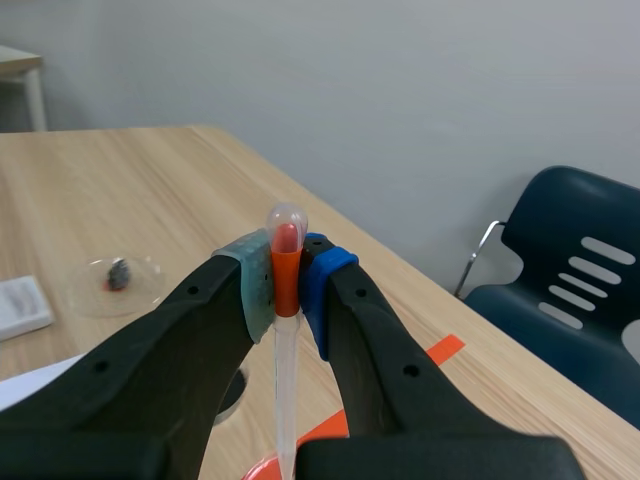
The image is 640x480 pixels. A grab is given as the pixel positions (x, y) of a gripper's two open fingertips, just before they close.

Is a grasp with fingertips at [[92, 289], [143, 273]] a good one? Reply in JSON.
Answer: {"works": true}

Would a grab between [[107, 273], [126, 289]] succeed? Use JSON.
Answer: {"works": true}

